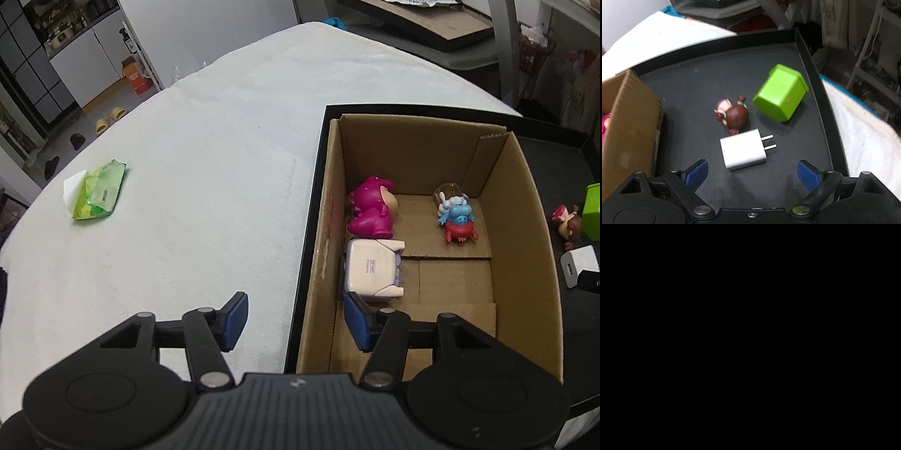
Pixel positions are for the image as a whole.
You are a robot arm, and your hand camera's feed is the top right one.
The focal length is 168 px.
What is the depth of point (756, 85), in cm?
23.2
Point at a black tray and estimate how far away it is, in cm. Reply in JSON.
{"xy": [707, 81], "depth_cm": 24.9}
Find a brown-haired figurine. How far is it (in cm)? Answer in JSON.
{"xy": [733, 115], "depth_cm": 18.7}
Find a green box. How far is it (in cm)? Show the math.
Pixel: (780, 92)
Edge pixels: (764, 81), (799, 104)
Span in the image = √((799 − 764)² + (104 − 81)²) = 42 px
True span ≈ 4.6 cm
Depth = focal length × true span ÷ span in the image = 168 × 4.6 ÷ 42 = 18.4 cm
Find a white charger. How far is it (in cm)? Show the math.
Pixel: (743, 153)
Edge pixels: (744, 131), (753, 164)
Span in the image = √((753 − 744)² + (164 − 131)²) = 34 px
True span ≈ 3.7 cm
Depth = focal length × true span ÷ span in the image = 168 × 3.7 ÷ 34 = 18.3 cm
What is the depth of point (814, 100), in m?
0.21
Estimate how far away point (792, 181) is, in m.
0.17
